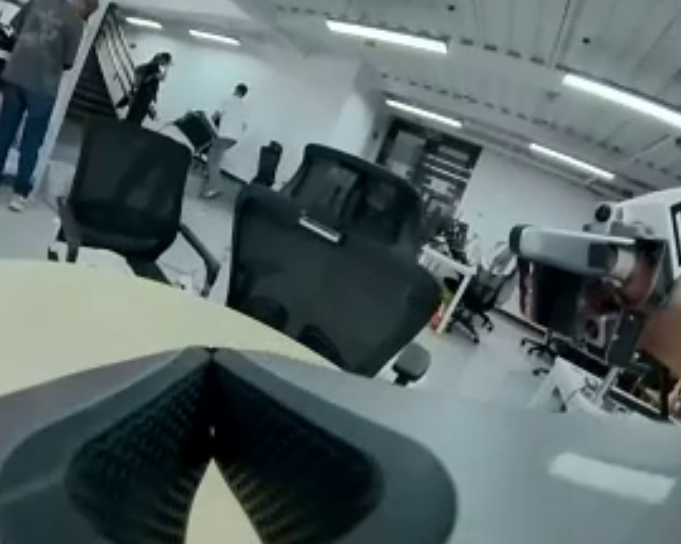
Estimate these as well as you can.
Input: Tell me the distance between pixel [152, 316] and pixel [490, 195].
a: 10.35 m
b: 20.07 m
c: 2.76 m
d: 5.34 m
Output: d
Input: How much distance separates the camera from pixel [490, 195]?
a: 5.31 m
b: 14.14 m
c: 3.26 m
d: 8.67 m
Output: a
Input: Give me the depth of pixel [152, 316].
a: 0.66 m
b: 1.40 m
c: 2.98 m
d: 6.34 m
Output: a
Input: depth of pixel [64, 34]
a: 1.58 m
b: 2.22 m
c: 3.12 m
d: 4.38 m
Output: a
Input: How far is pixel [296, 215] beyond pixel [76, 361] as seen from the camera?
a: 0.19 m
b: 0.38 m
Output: b
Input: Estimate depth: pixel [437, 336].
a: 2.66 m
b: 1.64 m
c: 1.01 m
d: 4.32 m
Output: d
